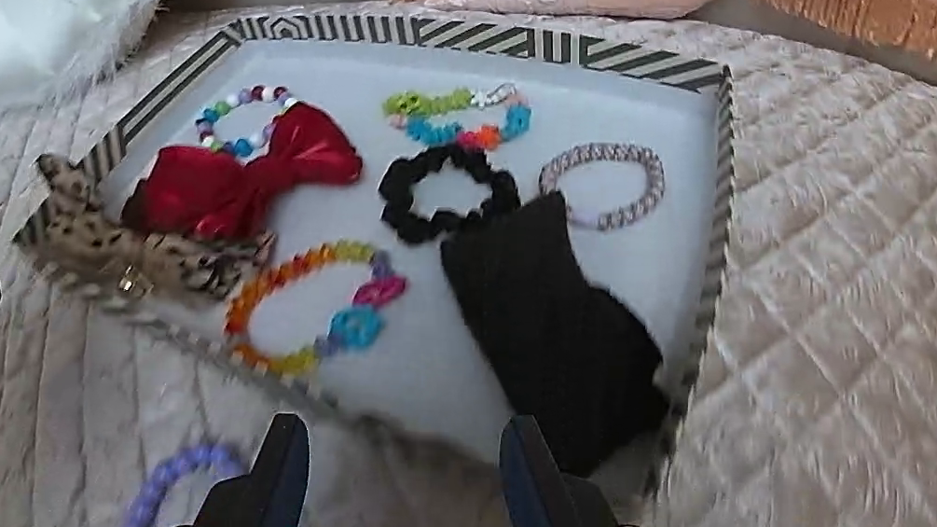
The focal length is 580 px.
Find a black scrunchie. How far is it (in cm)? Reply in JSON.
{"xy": [397, 186], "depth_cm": 26.3}
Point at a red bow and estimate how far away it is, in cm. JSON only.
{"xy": [200, 194], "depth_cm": 26.6}
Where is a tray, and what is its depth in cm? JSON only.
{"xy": [423, 380], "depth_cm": 21.3}
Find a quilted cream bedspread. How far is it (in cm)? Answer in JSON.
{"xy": [821, 425], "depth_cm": 16.6}
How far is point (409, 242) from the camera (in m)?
0.251
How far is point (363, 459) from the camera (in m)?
0.199
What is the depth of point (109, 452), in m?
0.219
